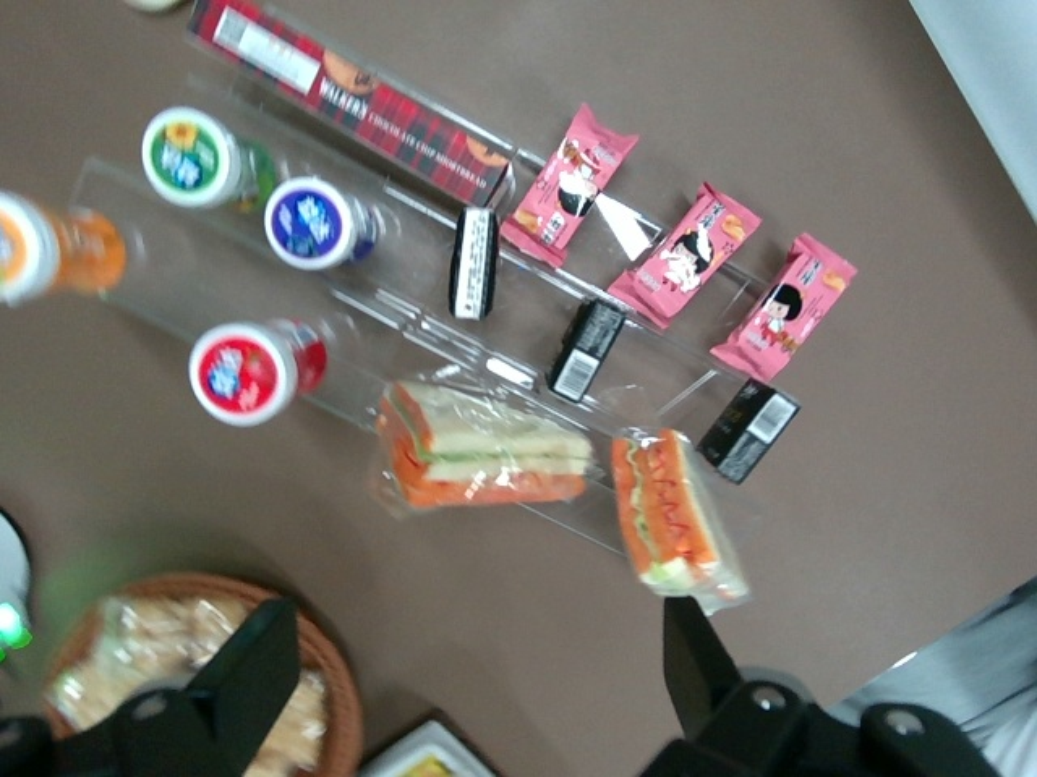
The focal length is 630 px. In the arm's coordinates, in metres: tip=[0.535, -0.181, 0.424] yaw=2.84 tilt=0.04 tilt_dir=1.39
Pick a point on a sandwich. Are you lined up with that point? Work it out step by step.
Sandwich: at (462, 449)
Where the gripper would land: (511, 399)
Error right in the image ~ -0.024 m
Error up in the image ~ -0.011 m
Image right, in the arm's axes = (cos(yaw), sin(yaw)) = (cos(2.84), sin(2.84)) = (-0.955, 0.297)
Image up, in the arm's axes = (-sin(yaw), cos(yaw)) = (-0.297, -0.955)
Move = error right * image right + error up * image up = -0.024 * (-0.955, 0.297) + (-0.011) * (-0.297, -0.955) = (0.026, 0.003) m
Target = tip + move = (0.535, -0.181) + (0.026, 0.003) = (0.561, -0.178) m
Distance to move = sqrt(0.026**2 + 0.003**2) = 0.026 m
Lined up (within 0.02 m)? 0.026 >= 0.02, so no
